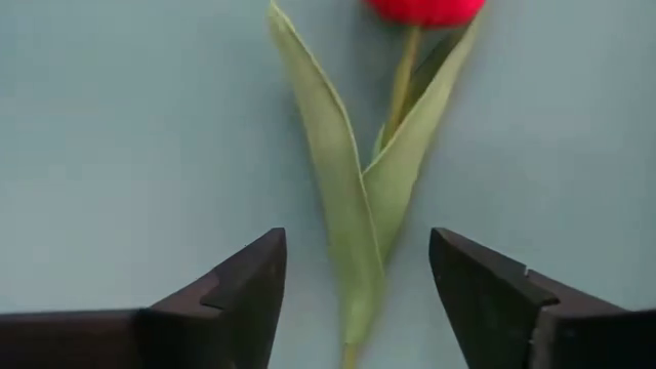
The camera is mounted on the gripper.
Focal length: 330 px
Can you tell how far the spot at pixel (x=602, y=211) is from the camera?

11.5 centimeters

what's the gap in depth from the spot at pixel (x=242, y=303) to the red flower seen at (x=370, y=185)

4.5 centimeters

Of the two, the spot at pixel (x=280, y=285) and the spot at pixel (x=306, y=162), which one is farther back?

the spot at pixel (x=306, y=162)

Estimate how far from the lens the spot at pixel (x=526, y=104) is.

10.9 centimeters

What is the Euclidean distance between the red flower seen at (x=370, y=185) and the spot at pixel (x=526, y=104)?

5.8 centimeters

what depth is the spot at pixel (x=106, y=77) at

11.4 centimeters

Please tell me the depth of the spot at pixel (x=60, y=218) as seen from the camera.

12.5 centimeters

